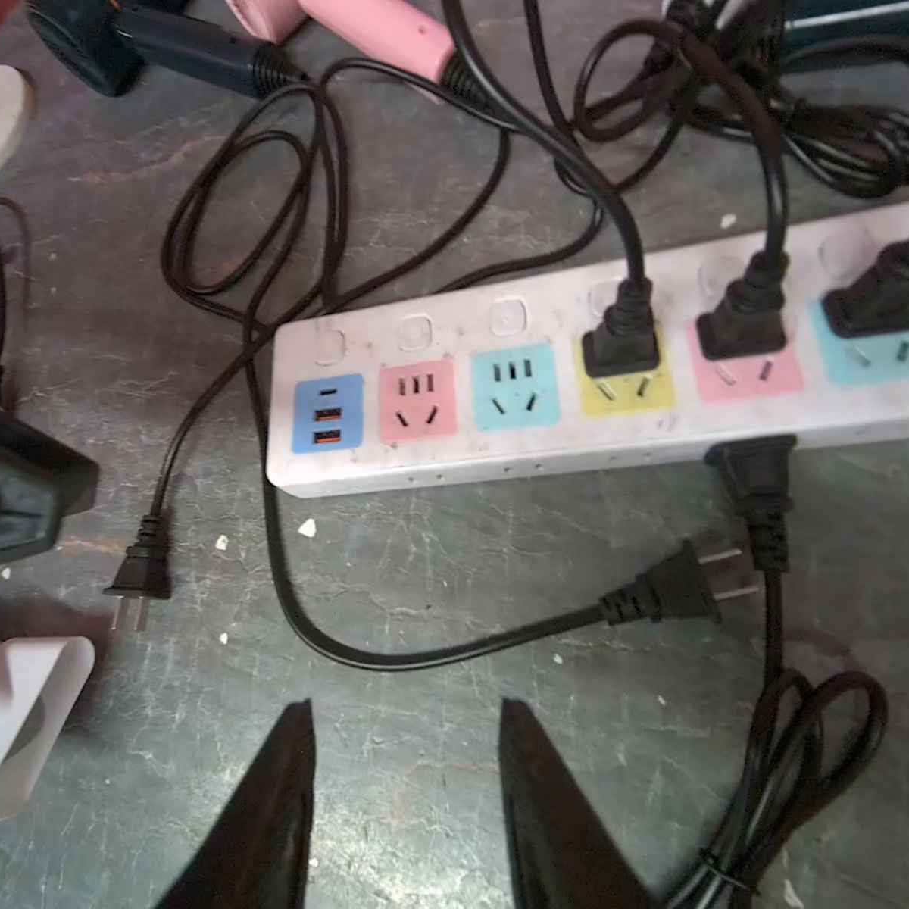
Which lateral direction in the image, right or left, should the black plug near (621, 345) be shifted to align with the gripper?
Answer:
left
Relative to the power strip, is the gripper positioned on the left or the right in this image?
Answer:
left
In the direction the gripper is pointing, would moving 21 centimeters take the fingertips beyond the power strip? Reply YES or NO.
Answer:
YES
